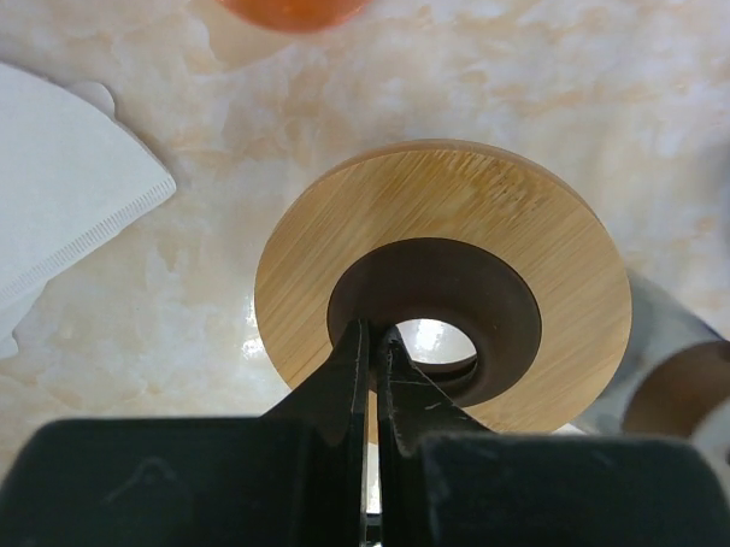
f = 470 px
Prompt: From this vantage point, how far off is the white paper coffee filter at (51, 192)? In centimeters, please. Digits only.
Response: 20.1

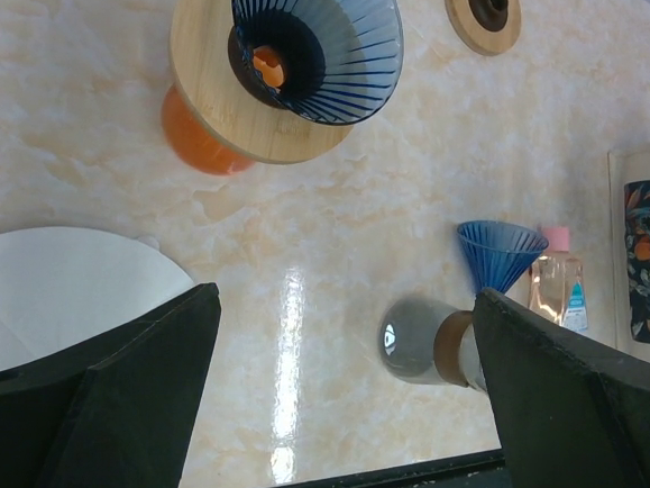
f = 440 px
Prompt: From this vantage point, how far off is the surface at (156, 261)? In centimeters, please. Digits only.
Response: 35.2

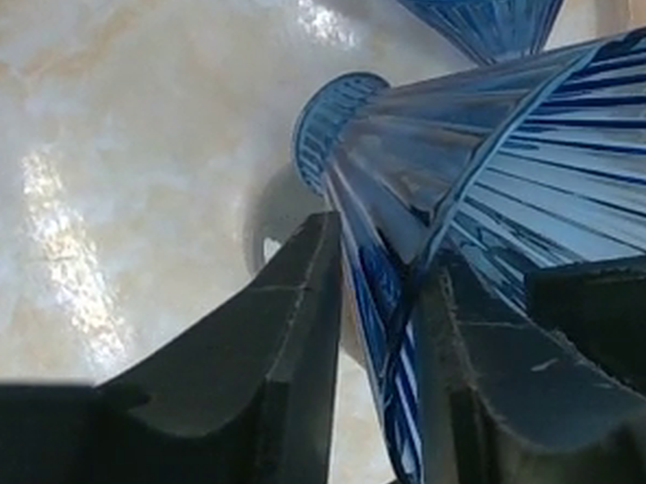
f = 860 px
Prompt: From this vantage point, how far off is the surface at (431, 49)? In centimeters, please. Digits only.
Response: 38.1

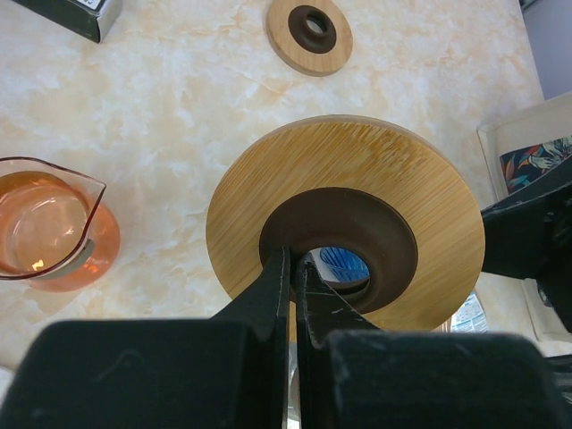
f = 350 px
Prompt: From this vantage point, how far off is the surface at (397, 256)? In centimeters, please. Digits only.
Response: 13.9

